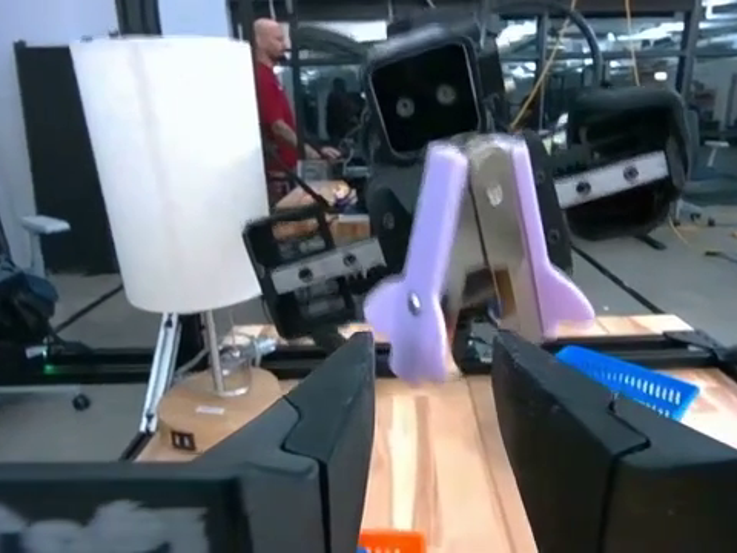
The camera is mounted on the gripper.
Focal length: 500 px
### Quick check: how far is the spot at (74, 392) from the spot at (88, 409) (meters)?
about 0.20 metres

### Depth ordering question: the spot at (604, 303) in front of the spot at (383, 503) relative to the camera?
no

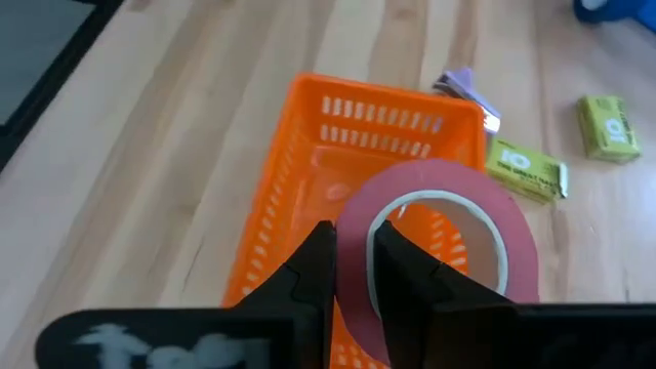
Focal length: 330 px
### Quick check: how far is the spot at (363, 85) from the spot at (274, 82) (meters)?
about 0.10 metres

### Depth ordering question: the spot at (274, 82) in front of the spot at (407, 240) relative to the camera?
no

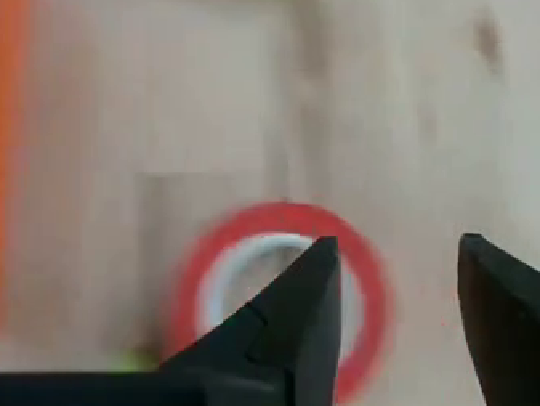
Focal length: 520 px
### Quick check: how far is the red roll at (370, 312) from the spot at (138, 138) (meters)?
about 0.10 metres

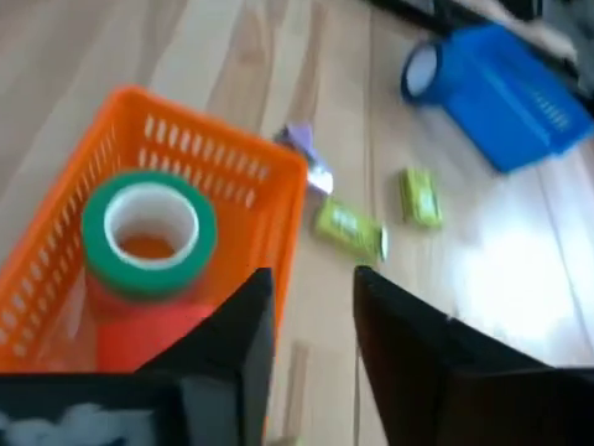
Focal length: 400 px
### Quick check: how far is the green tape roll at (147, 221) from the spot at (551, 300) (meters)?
about 0.34 metres

